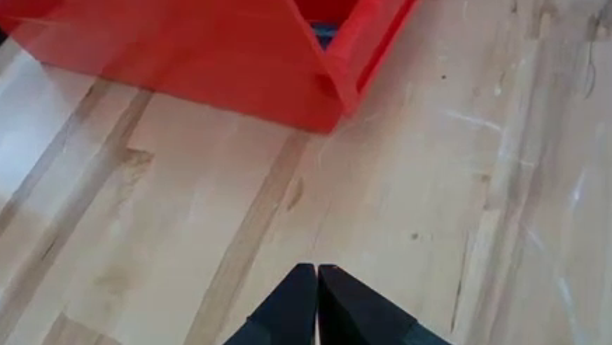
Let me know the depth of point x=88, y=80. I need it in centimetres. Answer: 31.3 centimetres.
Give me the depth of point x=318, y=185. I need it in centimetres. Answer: 22.2 centimetres.
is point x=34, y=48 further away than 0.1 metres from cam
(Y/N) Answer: Y.
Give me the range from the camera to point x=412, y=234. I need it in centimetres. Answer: 19.7 centimetres.
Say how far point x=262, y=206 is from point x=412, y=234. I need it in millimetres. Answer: 72 millimetres.
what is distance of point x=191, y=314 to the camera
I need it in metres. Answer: 0.196 metres.
